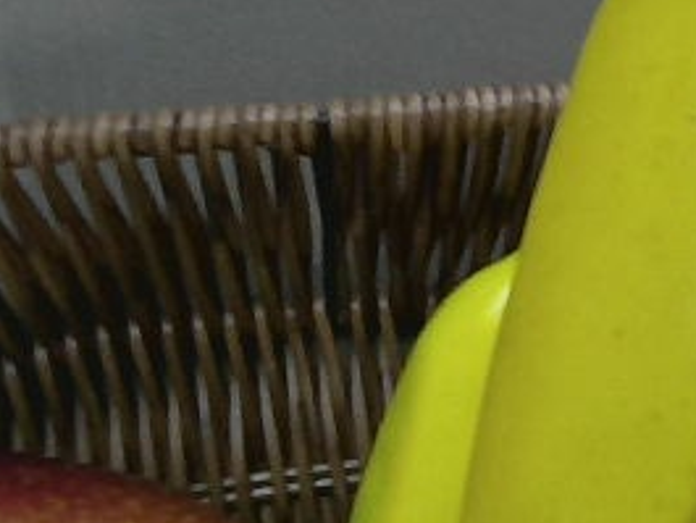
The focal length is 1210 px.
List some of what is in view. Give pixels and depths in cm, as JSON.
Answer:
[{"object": "basket", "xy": [59, 293], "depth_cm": 22.2}, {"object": "banana", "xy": [673, 398], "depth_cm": 12.6}]

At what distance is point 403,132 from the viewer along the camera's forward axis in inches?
7.76

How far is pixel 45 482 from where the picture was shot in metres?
0.196

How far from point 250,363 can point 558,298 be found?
0.109 meters

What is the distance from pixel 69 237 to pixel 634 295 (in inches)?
4.51

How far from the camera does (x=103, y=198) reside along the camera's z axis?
0.206 meters

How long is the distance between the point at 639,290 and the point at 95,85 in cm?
14.2

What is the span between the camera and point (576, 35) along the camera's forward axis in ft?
0.796

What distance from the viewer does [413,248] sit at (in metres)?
0.221

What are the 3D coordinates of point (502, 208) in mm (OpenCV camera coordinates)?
(27, -9, 213)

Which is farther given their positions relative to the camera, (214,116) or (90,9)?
(90,9)

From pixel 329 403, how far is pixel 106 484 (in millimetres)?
50

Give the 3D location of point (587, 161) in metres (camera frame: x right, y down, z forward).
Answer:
(0.028, -0.012, 0.140)

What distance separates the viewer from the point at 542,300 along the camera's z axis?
13.8 cm

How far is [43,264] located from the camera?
21.7 cm

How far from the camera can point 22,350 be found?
0.757 ft
